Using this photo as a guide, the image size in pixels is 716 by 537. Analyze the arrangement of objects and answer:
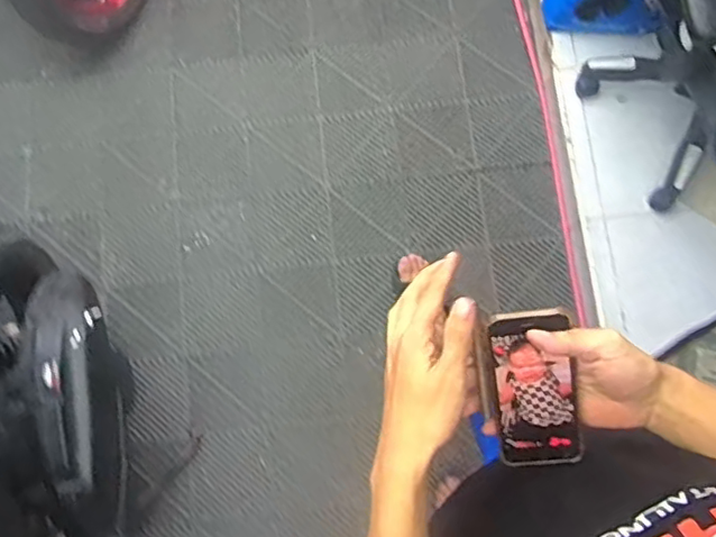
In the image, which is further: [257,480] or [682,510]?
[257,480]

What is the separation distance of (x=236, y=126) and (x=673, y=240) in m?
1.141

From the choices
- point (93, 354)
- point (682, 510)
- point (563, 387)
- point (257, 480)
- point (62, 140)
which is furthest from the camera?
point (62, 140)

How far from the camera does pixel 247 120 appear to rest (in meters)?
1.716

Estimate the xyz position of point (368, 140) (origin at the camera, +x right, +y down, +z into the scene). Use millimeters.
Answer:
(28, -340, 1703)

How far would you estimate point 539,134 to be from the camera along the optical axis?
1.676 m

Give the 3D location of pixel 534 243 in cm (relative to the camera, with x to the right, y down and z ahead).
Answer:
(45.2, -6.5, 163.0)

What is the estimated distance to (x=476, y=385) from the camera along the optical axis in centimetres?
52.1

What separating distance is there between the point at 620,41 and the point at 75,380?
4.657 feet

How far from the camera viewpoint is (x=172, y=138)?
1.714 metres

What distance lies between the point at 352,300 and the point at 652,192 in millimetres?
774

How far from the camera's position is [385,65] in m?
1.748

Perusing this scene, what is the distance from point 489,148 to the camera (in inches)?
66.25

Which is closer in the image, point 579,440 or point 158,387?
point 579,440

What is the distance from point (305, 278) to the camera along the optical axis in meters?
1.623

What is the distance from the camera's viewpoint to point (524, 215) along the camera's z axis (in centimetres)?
164.4

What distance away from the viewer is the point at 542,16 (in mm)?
1678

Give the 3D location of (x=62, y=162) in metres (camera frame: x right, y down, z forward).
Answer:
(-0.798, -0.286, 1.719)

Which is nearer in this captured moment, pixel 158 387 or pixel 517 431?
pixel 517 431

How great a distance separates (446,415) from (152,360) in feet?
4.156

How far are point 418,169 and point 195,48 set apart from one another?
0.699 m

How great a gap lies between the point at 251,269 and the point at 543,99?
87.4 cm

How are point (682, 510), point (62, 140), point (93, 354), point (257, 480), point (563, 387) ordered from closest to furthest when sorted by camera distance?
point (682, 510) < point (563, 387) < point (93, 354) < point (257, 480) < point (62, 140)
